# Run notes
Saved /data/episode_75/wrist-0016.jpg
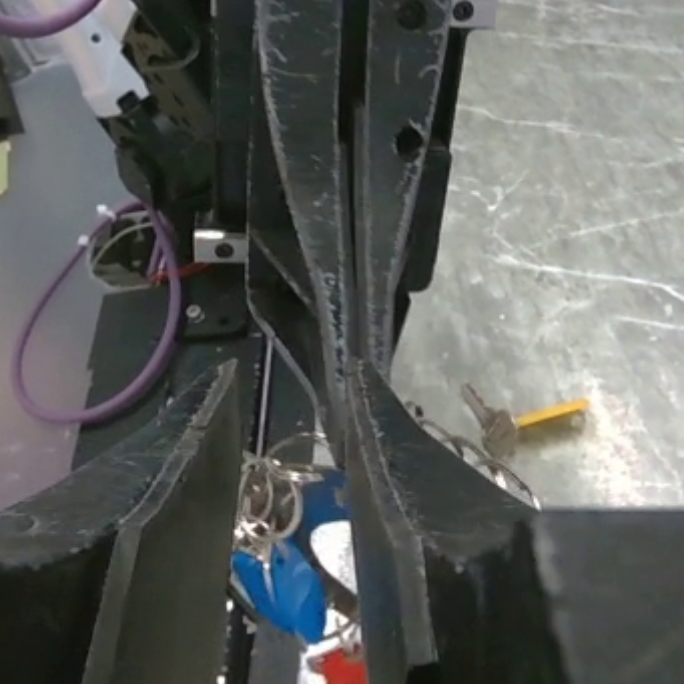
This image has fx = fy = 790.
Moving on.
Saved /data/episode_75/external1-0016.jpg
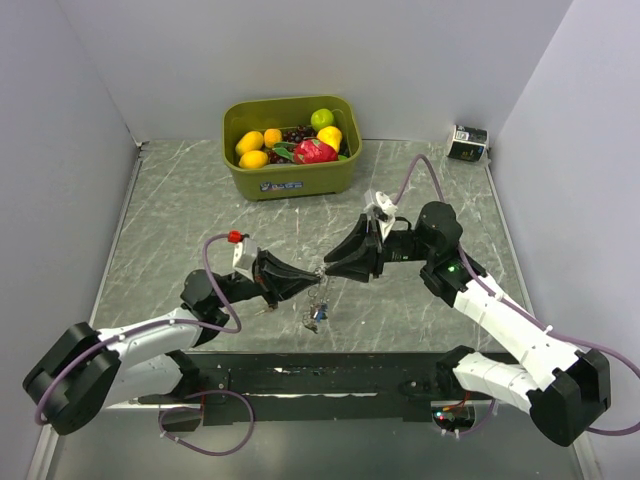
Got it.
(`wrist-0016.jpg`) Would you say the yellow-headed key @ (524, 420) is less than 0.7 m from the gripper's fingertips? Yes.
